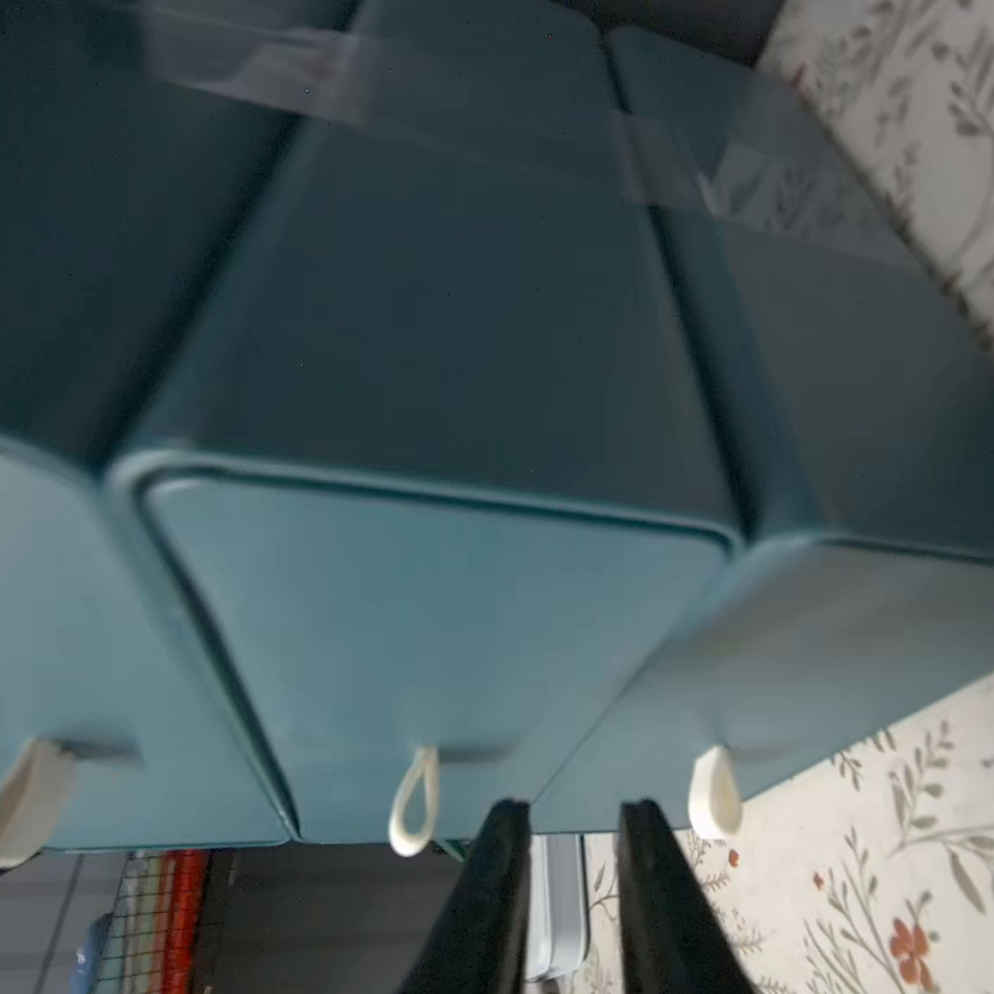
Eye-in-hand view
The gripper's vertical error to the drawer seen at (424, 621), expressed in its own frame, is 1.4 inches up.
With respect to the fingers, the drawer seen at (424, 621) is located on the left.
